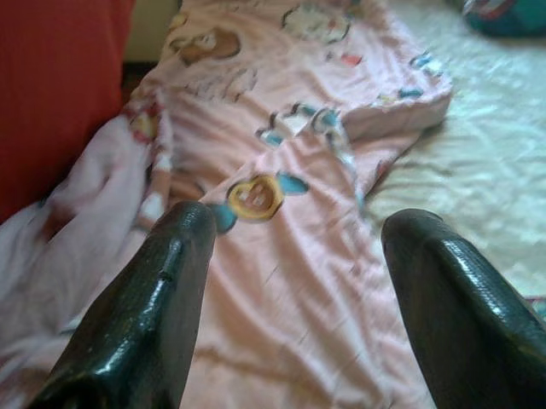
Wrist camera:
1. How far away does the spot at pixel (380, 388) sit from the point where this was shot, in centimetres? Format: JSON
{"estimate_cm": 31}
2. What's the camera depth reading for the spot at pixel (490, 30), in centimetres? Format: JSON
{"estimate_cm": 101}
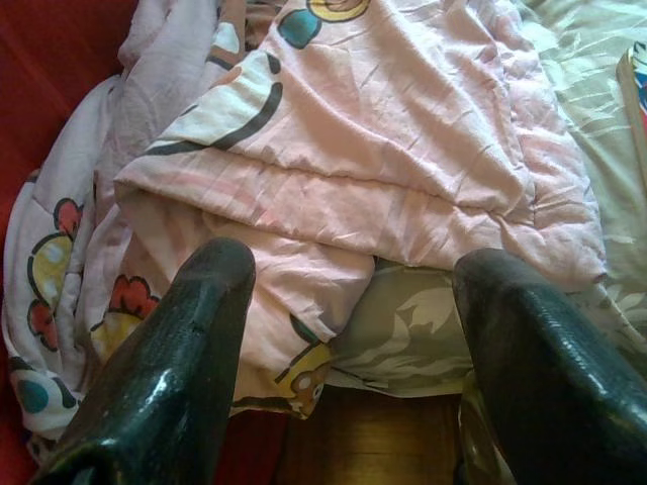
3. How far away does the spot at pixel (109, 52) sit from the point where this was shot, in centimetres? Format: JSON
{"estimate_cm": 46}
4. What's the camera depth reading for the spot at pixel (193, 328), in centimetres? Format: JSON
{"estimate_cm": 6}
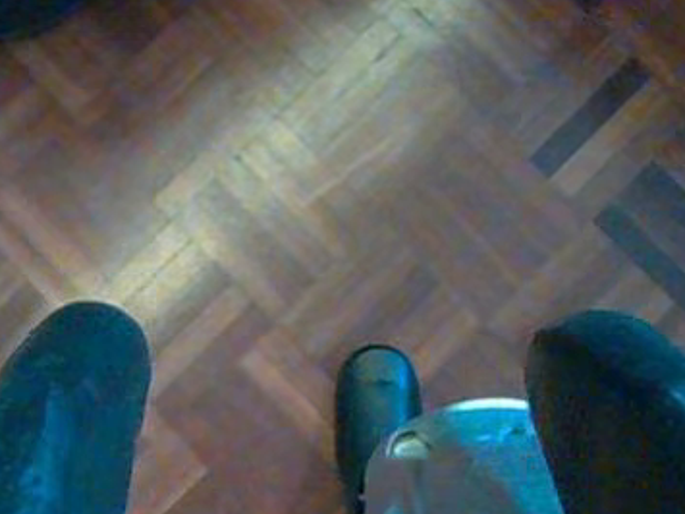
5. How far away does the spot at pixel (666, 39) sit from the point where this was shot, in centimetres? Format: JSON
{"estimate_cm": 69}
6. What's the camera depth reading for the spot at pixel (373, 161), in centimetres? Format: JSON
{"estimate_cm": 66}
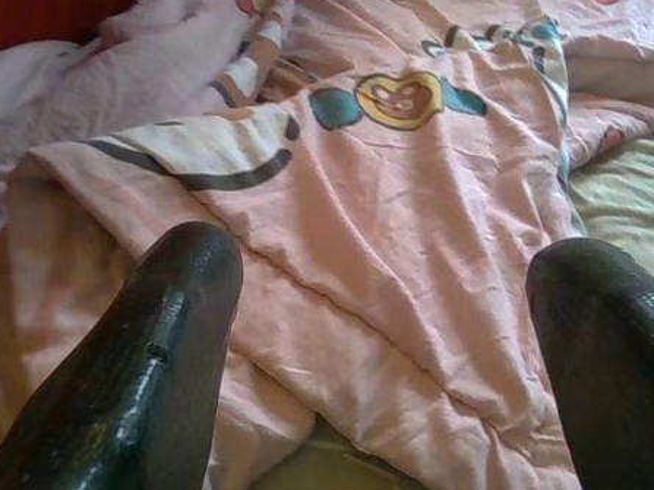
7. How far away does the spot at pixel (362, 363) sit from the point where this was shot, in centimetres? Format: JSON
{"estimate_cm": 31}
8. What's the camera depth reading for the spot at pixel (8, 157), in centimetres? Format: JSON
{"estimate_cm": 35}
